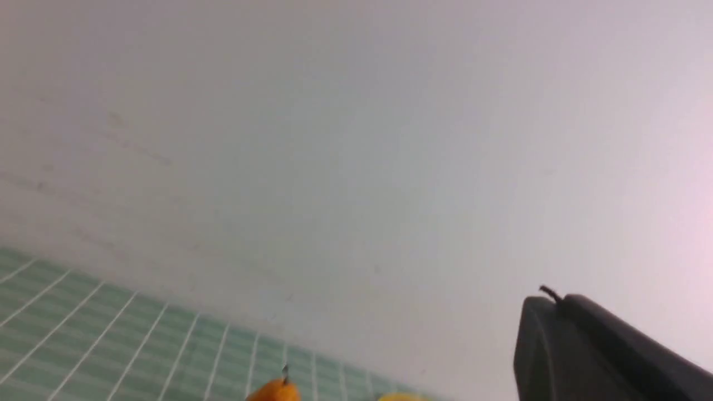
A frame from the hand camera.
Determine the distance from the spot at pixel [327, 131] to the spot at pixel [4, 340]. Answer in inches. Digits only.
16.9
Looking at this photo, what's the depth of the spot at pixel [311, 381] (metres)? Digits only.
0.711
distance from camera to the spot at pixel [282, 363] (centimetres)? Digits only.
72.2
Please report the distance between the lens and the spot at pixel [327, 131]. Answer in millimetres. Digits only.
666
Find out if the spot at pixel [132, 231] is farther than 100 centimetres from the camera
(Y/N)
N
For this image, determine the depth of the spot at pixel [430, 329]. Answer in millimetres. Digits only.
792
